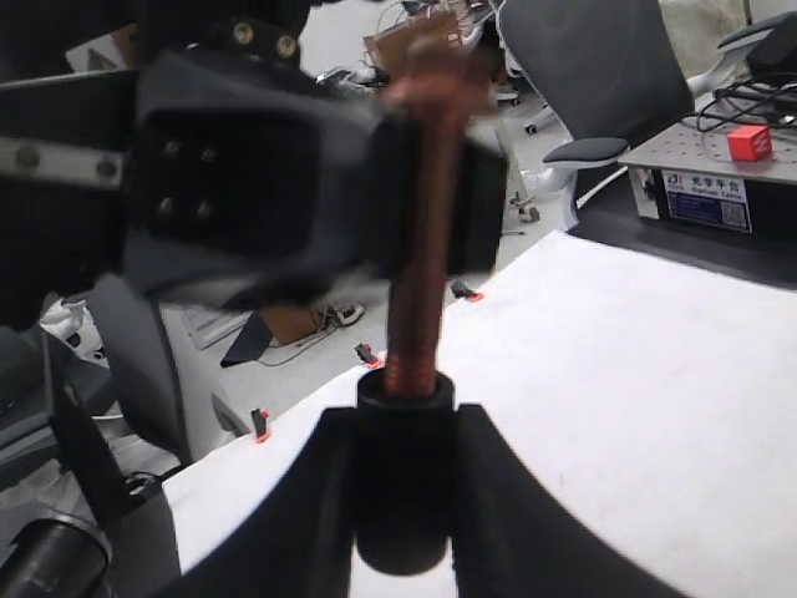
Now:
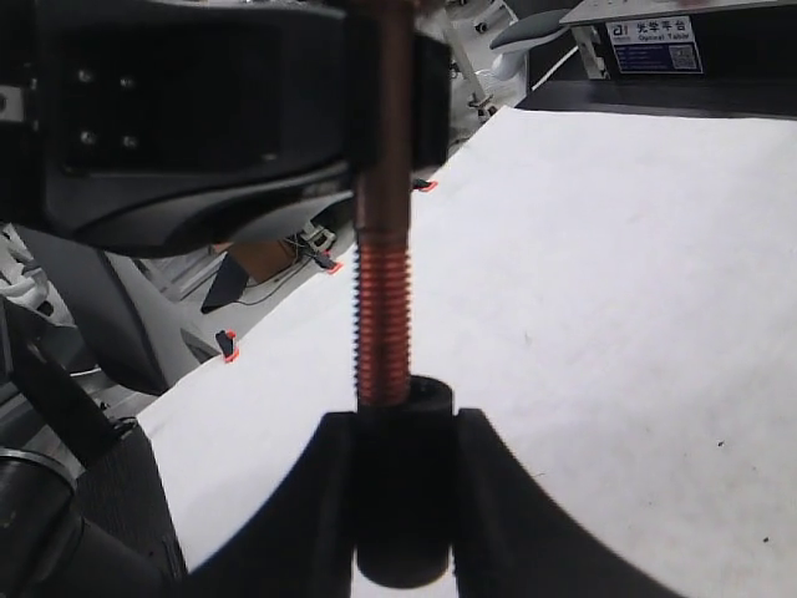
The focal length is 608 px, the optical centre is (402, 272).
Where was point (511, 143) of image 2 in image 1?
[559, 269]
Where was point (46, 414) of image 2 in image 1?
[72, 461]
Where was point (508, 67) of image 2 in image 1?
[557, 181]
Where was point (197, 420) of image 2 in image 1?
[222, 497]
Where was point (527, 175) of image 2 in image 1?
[573, 304]
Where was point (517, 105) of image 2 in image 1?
[567, 230]
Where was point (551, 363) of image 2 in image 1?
[584, 508]
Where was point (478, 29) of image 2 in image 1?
[528, 130]
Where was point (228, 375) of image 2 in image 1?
[258, 455]
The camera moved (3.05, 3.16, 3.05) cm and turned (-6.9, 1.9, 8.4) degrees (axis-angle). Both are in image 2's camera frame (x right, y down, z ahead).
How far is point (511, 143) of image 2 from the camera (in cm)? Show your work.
In image 1: (559, 269)
Lens distortion: small
Without the rotation = (559, 269) rotated by (6.9, -1.9, -8.4) degrees = (532, 174)
Shift in y = 174 - 143 = 31 px
Pixels from centre = 174 - 272 = -98 px
Depth = (focal length × move down - pixels from centre × move ahead) / shift = (608 × 3.16 - (-98) × 3.05) / 31 = (1921.28 - (-298.9)) / 31 = 2220.18 / 31 = 71.6 cm
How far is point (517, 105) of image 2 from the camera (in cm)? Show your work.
In image 1: (567, 230)
Lens distortion: small
Without the rotation = (567, 230) rotated by (6.9, -1.9, -8.4) degrees = (535, 134)
Shift in y = 134 - 105 = 29 px
Pixels from centre = 134 - 272 = -138 px
Depth = (focal length × move down - pixels from centre × move ahead) / shift = (608 × 3.16 - (-138) × 3.05) / 29 = (1921.28 - (-420.9)) / 29 = 2342.18 / 29 = 80.8 cm
